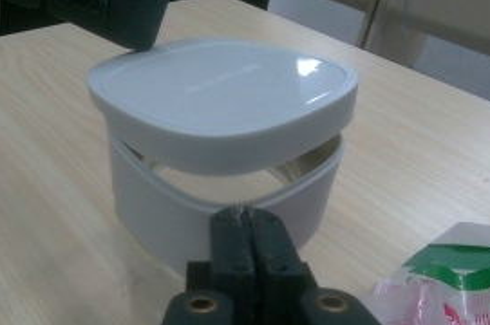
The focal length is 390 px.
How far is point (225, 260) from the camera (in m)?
0.081
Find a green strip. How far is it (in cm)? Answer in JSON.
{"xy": [472, 268], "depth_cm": 16.9}
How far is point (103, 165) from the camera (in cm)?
28.4
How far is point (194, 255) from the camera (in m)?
0.120
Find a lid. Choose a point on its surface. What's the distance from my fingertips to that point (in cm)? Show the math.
Where the fingertips would meet: pixel (236, 236), depth ≈ 11.2 cm
Lid: pixel (221, 105), depth ≈ 12.7 cm
Forward = object depth - fingertip depth = 12.7 - 11.2 = 1.5 cm
Right of the fingertips ≈ -0.4 cm
Down from the fingertips ≈ -4.1 cm
Total distance = √(forward² + right² + down²) = √(1.5² + (-0.4)² + (-4.1)²) = 4.4 cm
